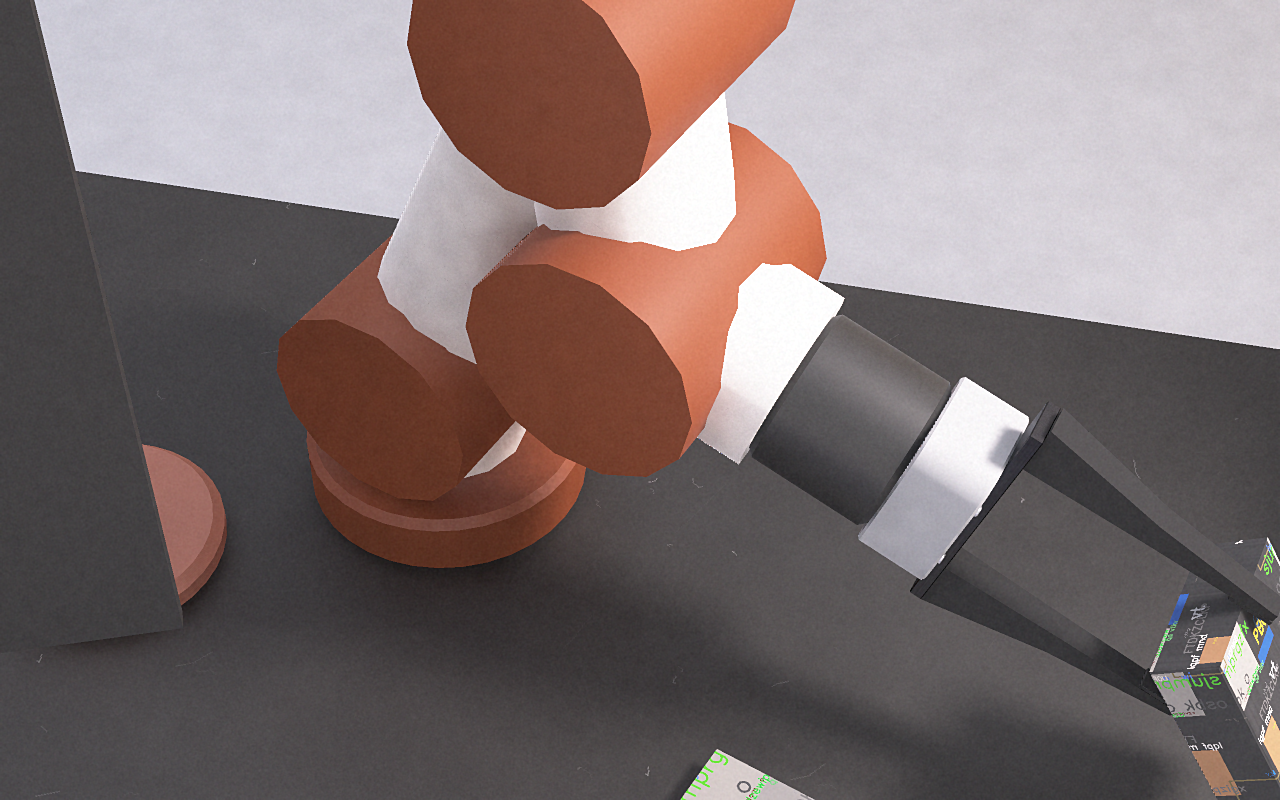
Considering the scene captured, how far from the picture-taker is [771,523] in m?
0.973

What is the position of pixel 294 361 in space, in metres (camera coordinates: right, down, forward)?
(-0.161, -0.018, 0.903)

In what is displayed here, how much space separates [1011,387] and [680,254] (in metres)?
0.347

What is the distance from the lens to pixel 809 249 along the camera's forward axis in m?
0.809

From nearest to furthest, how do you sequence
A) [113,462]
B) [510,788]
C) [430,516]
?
1. [113,462]
2. [510,788]
3. [430,516]

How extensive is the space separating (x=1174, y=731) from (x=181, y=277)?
0.591 m

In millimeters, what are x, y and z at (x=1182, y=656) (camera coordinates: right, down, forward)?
(210, 99, 750)

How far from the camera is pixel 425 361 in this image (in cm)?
86.0

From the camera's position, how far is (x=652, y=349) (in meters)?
0.739

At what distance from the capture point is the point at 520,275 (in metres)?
0.754

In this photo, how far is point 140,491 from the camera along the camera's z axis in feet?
2.239

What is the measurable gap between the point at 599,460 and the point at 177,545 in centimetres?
25.0

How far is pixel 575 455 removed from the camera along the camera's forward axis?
31.79 inches

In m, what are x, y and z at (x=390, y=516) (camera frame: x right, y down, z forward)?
(-0.120, 0.056, 0.928)

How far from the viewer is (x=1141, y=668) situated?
2.673ft

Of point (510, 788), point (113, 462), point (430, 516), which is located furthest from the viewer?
point (430, 516)

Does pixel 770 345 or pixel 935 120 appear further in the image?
pixel 935 120

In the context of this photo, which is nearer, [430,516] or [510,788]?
[510,788]

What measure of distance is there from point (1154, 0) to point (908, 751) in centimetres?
179.3

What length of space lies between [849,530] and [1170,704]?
24.3cm

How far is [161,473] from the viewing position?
3.172 feet

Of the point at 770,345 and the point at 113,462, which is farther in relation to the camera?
the point at 770,345

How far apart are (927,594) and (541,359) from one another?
0.647ft
